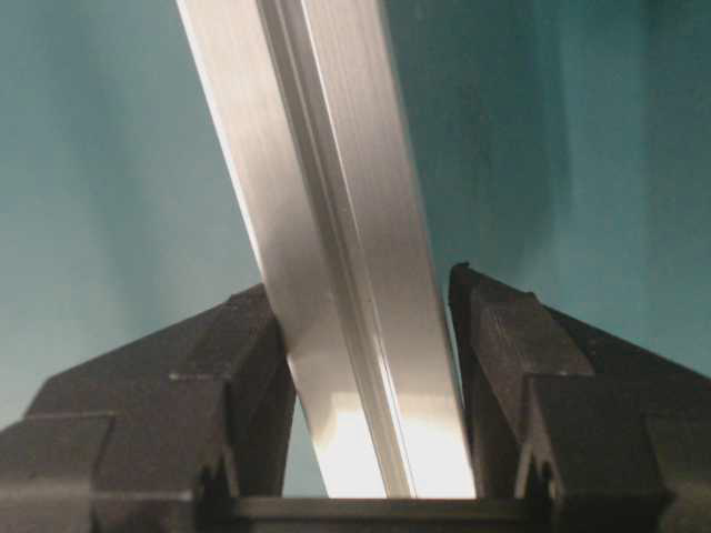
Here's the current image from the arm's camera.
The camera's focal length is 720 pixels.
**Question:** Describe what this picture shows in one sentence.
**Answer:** A long silver metal bar with a groove down its length runs between two dark gripper fingers, in front of a blue-green background.

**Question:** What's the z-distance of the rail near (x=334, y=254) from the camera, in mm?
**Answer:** 123

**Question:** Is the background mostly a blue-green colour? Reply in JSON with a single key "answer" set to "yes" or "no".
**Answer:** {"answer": "yes"}

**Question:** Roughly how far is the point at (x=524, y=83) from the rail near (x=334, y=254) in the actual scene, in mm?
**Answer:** 125

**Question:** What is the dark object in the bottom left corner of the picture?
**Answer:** A gripper finger

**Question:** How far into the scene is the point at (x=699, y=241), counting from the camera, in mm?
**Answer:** 239

